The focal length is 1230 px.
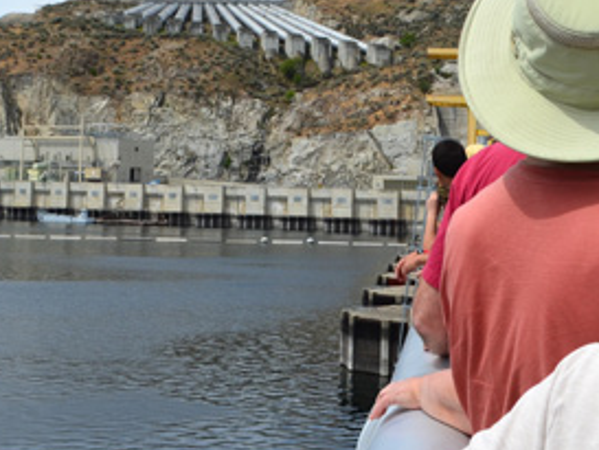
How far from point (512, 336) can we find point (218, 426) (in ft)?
50.6

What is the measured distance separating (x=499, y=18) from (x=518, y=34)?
10.5 inches

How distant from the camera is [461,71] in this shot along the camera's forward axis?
309 centimetres

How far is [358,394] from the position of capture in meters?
20.2

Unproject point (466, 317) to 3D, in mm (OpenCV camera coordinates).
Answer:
(412, 229, 3042)

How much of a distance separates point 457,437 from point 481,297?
558mm

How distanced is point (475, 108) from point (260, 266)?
55.9 meters

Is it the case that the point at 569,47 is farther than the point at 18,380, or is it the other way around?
the point at 18,380

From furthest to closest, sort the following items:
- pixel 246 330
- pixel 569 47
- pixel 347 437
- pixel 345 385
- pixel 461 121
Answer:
pixel 461 121 > pixel 246 330 > pixel 345 385 > pixel 347 437 > pixel 569 47

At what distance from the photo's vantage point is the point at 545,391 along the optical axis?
204cm

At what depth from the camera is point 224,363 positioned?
81.4 ft

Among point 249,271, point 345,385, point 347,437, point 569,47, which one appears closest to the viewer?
point 569,47

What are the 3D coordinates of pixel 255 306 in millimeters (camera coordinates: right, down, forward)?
(-1256, 2411, 37508)

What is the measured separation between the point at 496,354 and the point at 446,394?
546 millimetres

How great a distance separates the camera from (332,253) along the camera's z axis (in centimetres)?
7619

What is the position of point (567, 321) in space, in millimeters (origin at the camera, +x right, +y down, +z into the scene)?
(614, 224, 2797)

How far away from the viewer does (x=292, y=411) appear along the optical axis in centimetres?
1910

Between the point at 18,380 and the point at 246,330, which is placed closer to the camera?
the point at 18,380

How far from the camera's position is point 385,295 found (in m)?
24.9

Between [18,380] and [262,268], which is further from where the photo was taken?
[262,268]

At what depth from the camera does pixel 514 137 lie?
2.88m

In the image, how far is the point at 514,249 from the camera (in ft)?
9.50

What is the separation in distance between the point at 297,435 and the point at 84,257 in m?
46.5
